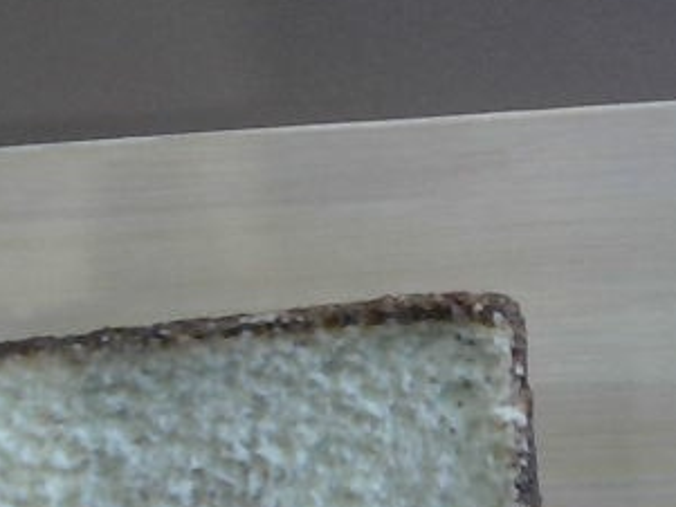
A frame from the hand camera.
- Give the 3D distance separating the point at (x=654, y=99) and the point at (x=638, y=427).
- I'd say 2.7 inches.
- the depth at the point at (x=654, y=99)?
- That's 8.3 inches.
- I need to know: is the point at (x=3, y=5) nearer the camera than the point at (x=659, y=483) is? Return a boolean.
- False
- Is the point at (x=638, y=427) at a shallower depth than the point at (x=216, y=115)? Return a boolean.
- True
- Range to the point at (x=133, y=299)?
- Maybe 8.6 inches.
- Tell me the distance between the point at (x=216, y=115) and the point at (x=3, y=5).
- Looks like 2.1 inches.
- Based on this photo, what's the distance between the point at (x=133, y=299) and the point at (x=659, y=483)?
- 4.4 inches
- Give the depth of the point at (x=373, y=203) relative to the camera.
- About 8.3 inches from the camera.
